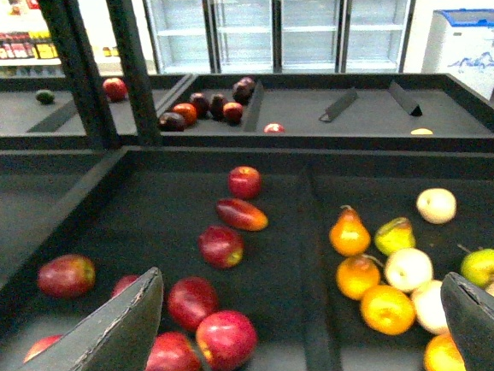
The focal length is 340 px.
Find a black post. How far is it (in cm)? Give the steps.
Pixel: (61, 14)
Opposite edges: (66, 76), (97, 67)
Apparent size = √((97 − 66)² + (76 − 67)²) = 32 px
True size ≈ 7.9 cm
Depth = focal length × true size ÷ apparent size = 340 × 7.9 ÷ 32 = 83.9 cm
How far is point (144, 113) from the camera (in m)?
0.940
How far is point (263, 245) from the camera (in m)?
0.710
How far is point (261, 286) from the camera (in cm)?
61.4
